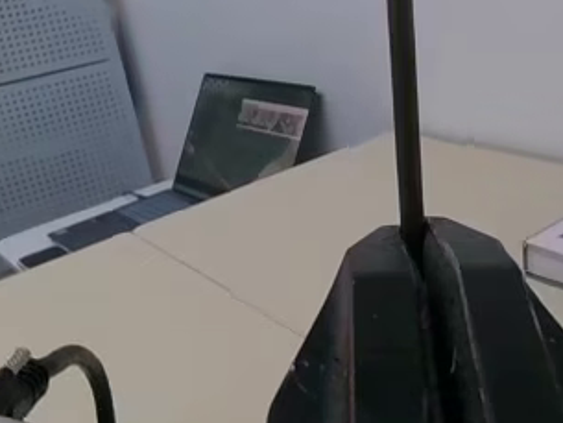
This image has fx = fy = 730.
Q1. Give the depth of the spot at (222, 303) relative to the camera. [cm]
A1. 60.5cm.

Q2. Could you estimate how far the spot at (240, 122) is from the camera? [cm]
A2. I'd estimate 126.3cm.

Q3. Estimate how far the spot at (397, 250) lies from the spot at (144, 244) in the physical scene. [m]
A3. Estimated: 0.698m.

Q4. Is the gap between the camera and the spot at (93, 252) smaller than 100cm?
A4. Yes

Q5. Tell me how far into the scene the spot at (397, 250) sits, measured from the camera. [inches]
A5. The depth is 3.4in.

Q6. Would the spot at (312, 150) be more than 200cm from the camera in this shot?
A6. No

